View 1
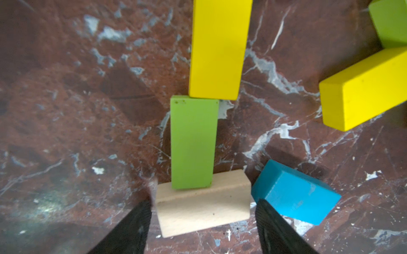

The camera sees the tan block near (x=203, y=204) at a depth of 3.5 inches.
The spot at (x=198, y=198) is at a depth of 3.4 inches.
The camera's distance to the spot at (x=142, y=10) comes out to 2.6 inches.
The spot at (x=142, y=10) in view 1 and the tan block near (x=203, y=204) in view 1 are 4.1 inches apart.
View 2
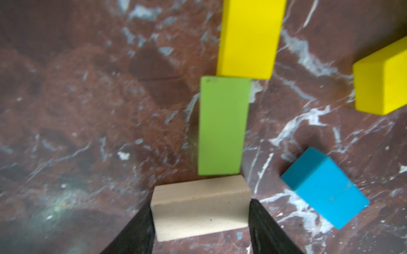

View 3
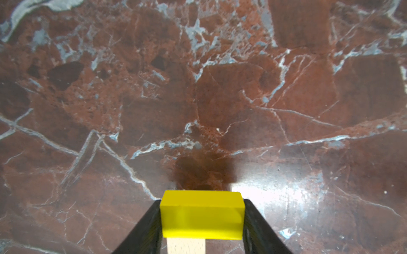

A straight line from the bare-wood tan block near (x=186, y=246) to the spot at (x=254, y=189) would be 2.6 inches long.
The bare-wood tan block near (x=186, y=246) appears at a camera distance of 4.2 inches.
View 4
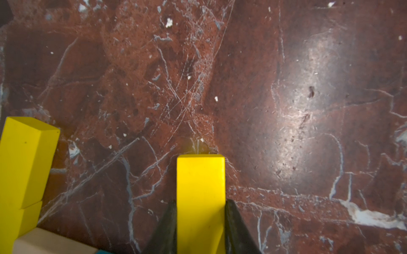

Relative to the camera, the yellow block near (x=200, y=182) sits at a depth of 3.4 inches.
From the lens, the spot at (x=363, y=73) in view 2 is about 3.3 inches away.
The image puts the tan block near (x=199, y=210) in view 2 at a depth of 3.3 inches.
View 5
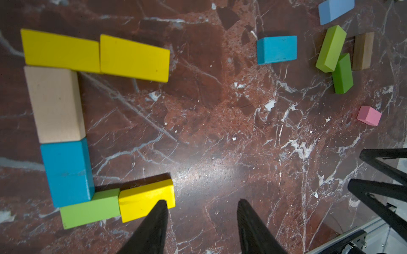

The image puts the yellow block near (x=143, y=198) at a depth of 6.4 inches.
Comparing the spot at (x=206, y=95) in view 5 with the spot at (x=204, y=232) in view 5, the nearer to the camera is the spot at (x=206, y=95) in view 5.
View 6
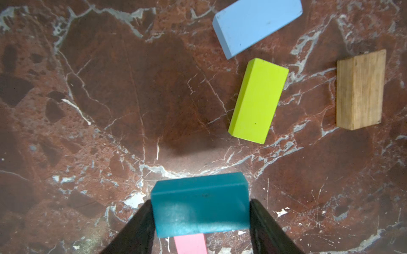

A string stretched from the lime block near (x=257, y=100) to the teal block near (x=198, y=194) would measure 3.2 inches.
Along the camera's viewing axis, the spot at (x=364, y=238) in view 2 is 5.5 inches out.
